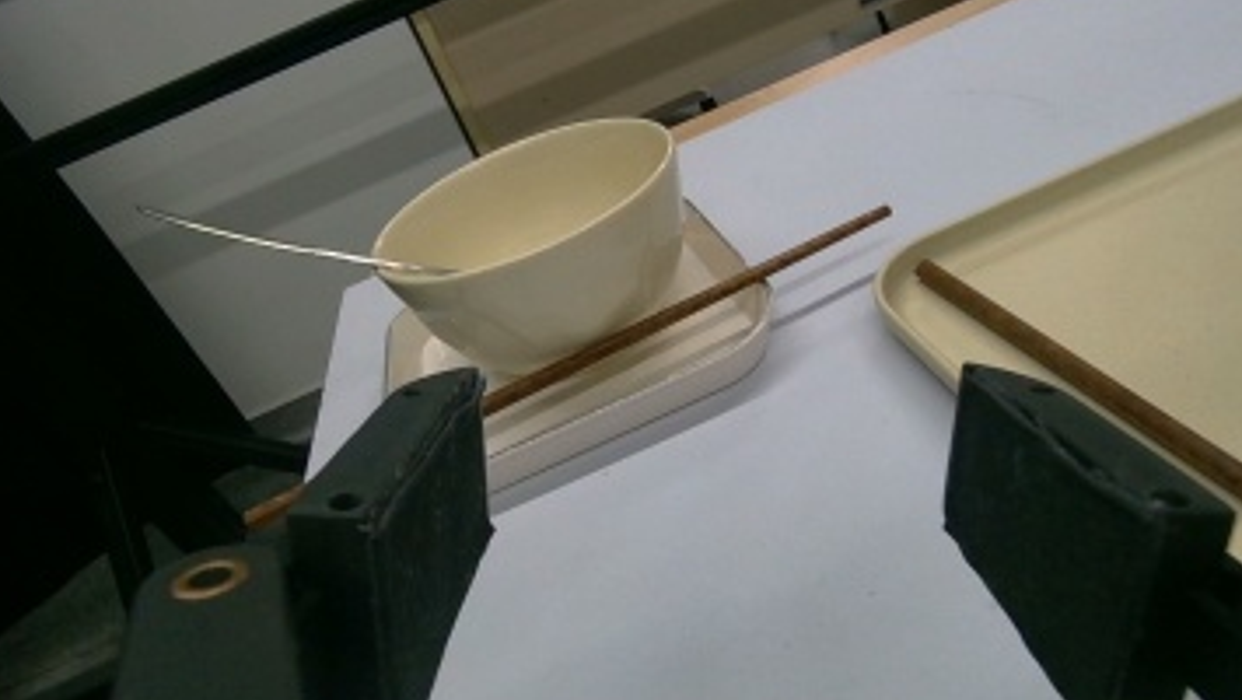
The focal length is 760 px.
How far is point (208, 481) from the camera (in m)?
1.341
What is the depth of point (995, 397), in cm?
9.2
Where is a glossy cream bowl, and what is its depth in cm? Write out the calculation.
Pixel: (561, 246)
Opposite edges: (413, 311), (676, 179)
Size in pixels = sqrt((676 - 413)^2 + (311 - 179)^2) = 294 px
Physical size ≈ 10.1 cm
Depth = focal length * physical size / size in pixels = 760 * 10.1 / 294 = 26.1 cm
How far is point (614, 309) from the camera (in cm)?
26.7
